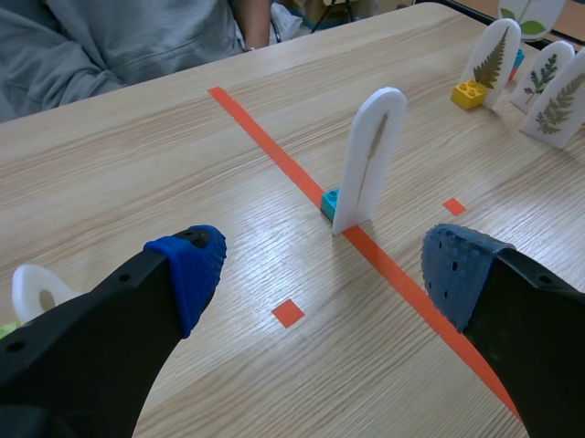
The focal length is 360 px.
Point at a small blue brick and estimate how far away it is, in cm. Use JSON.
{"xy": [329, 202], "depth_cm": 35.4}
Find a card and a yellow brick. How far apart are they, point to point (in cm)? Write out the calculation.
Card: pixel (369, 155), depth ≈ 28.6 cm
Yellow brick: pixel (469, 92), depth ≈ 48.6 cm
Gap in the image plane ≈ 21.9 cm
Depth gap = 48.6 - 28.6 = 20.0 cm
Distance = √(gap in the image plane² + depth gap²) = √(21.9² + 20.0²) = 29.7 cm
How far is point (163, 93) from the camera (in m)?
0.48
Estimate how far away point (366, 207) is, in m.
0.35
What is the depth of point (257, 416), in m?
0.25
